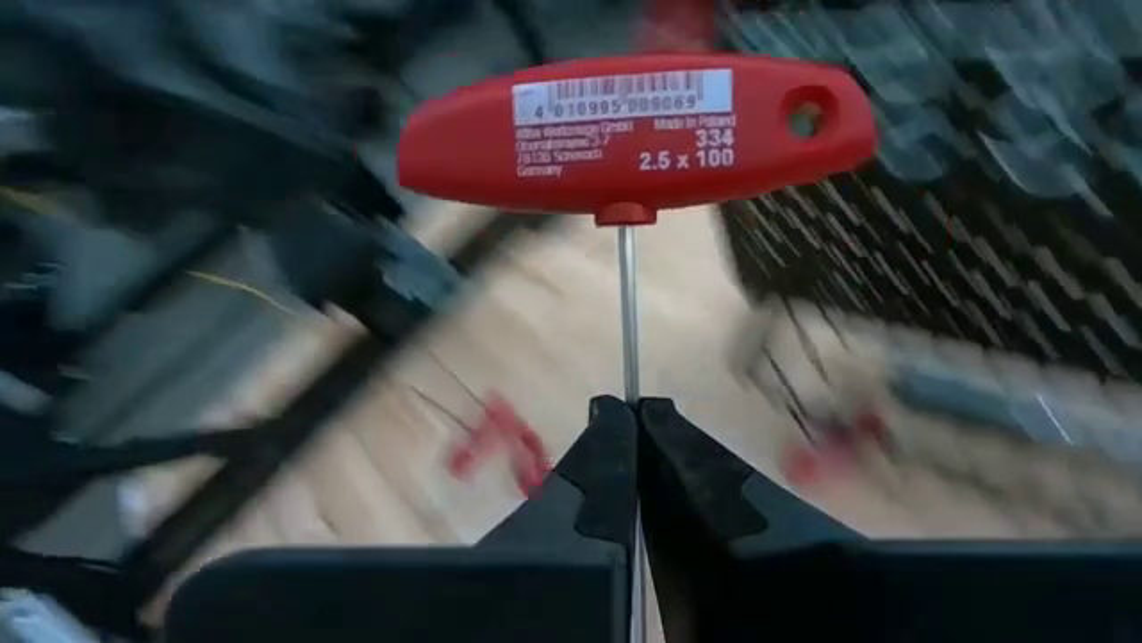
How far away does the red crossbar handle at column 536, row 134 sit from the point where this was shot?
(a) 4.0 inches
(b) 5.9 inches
a
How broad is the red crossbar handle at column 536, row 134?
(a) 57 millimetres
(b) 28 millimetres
b
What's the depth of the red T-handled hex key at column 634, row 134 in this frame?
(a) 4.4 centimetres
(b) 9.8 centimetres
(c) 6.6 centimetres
b
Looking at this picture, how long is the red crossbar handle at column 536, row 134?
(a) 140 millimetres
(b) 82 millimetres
b
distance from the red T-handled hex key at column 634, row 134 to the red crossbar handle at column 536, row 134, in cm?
1.7 centimetres
